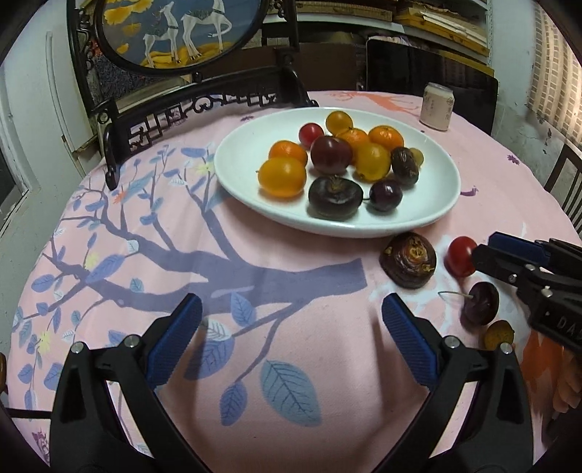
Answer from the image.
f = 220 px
need distance the red tomato located at (x=460, y=254) to the white plate located at (x=247, y=170)
Use inches.
That's roughly 8.3 inches.

Which has the lower depth value, the pale drink can located at (x=436, y=110) or the white plate located at (x=247, y=170)?
the white plate

Let me know the depth of the wrinkled brown fruit located at (x=409, y=260). Use inches.
Maybe 5.2 inches.

I need the actual distance from the spot at pixel (x=350, y=203) to the pale drink can located at (x=436, y=110), not the on-screen one. Use inches.
13.8 inches

Estimate how far the spot at pixel (x=289, y=56) lies from the wrinkled brown fruit located at (x=409, y=260) in the physical scene. Use inches.
Just about 16.8 inches.

distance from camera to the red tomato located at (x=460, y=254), in inches?
It's roughly 5.1 inches from the lens.

How far back from the lens is the spot at pixel (x=289, y=56), in inches?
The camera is 13.5 inches from the spot at pixel (x=289, y=56).

